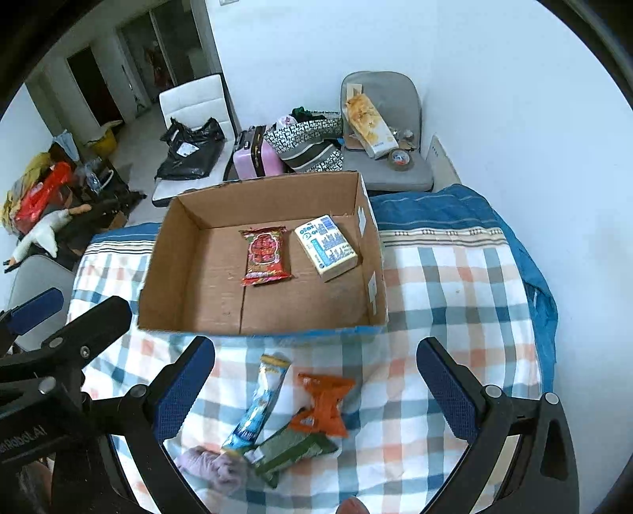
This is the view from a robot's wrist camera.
[request] Who's closer to the camera, the blue stick packet near (259, 403) or the open cardboard box near (174, 253)?
[reply] The blue stick packet.
[request] Given 20 cm, is the red snack packet near (264, 256) nearer the camera than that?
[reply] No.
[request] What is the true 3D distance from the pale tissue pack near (326, 247) to the open cardboard box near (174, 253)? No need to be exact.
[reply] 26 cm.
[request] Is the orange packet near (324, 403) nearer the camera than the pale tissue pack near (326, 247) is?
[reply] Yes.
[request] How far is the green packet near (292, 449) from where the picture was taken? No need to be exact.
[reply] 26 cm.
